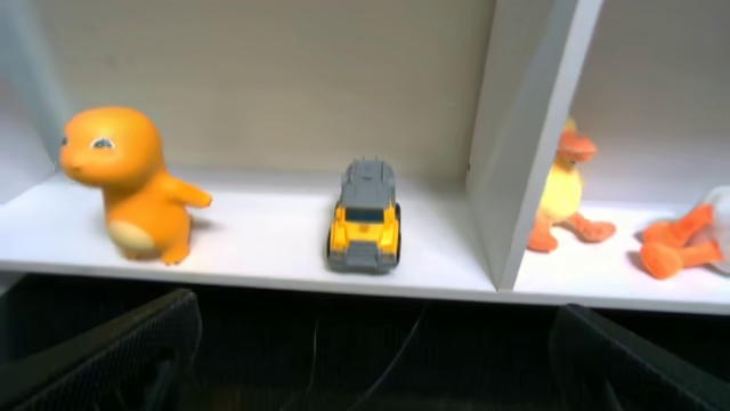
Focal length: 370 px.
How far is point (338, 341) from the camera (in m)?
0.369
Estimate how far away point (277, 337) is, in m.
0.375
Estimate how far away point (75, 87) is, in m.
0.444
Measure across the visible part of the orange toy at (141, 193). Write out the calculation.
Real size ~ 13.8 cm
Edges: (79, 114), (188, 252)
Size in pixels = sqrt((188 - 79)**2 + (252 - 114)**2) = 176 px
